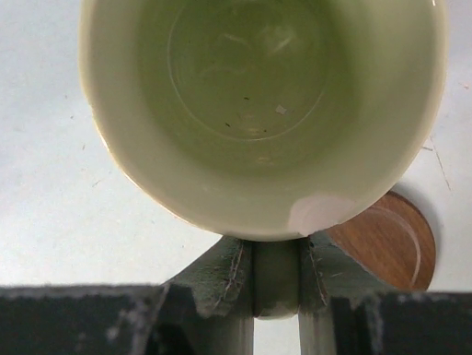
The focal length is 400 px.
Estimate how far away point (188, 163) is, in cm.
12.1
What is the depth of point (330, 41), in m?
0.153
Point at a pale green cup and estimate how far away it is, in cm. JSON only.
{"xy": [263, 50], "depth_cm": 16.8}
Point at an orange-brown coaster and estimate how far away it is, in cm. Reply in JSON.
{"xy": [385, 237], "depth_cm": 21.9}
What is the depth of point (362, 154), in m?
0.113
